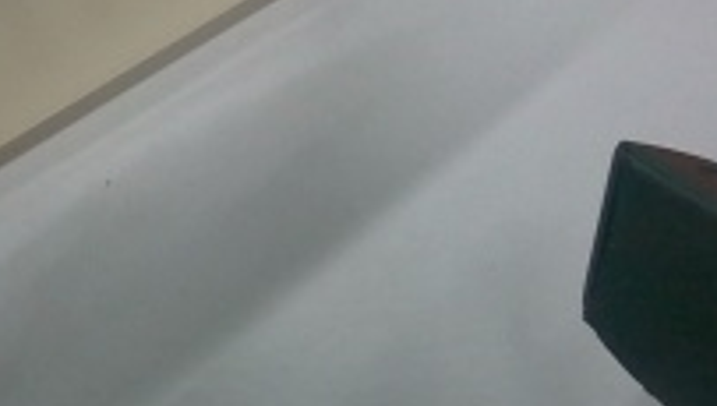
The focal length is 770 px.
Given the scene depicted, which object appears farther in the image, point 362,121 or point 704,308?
point 362,121

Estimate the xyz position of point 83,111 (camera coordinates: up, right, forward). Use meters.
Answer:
(0.019, -0.055, 0.147)

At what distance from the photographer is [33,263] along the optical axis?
0.419ft

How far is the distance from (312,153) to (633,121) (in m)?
0.061

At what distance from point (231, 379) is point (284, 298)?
17mm

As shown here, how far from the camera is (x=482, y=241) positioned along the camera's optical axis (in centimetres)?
13.7

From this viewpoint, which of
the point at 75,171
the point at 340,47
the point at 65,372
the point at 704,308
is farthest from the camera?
the point at 340,47

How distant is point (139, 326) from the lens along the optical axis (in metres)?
0.123

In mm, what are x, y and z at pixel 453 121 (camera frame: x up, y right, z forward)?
(16, 17, 153)

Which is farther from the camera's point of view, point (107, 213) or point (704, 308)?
point (107, 213)

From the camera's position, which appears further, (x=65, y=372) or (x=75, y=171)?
(x=75, y=171)

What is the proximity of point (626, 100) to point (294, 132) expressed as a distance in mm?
64

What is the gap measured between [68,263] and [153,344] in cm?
2.3

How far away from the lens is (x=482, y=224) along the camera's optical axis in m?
0.140

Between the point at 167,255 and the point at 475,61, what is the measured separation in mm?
75

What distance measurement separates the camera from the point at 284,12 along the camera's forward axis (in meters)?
0.167

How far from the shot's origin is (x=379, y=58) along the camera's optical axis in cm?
16.1

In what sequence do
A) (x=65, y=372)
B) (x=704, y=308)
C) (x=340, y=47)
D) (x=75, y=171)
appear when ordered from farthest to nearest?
1. (x=340, y=47)
2. (x=75, y=171)
3. (x=65, y=372)
4. (x=704, y=308)

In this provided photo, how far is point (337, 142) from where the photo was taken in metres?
0.148

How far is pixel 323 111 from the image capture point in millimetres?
152

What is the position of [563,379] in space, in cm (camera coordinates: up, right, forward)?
(-2.7, 3.1, 12.4)

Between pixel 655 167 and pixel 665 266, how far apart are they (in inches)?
0.44

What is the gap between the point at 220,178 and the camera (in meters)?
0.141
